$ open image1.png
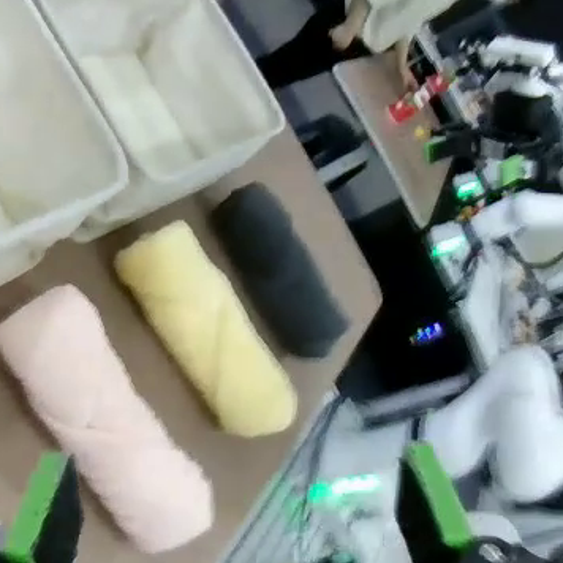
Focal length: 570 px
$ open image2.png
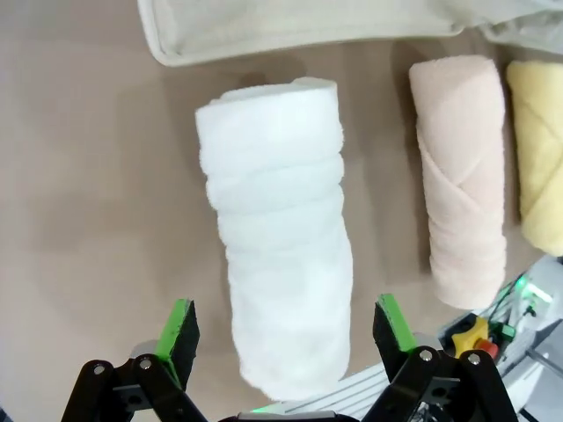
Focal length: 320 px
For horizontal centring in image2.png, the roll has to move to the left.
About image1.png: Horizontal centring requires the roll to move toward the right.
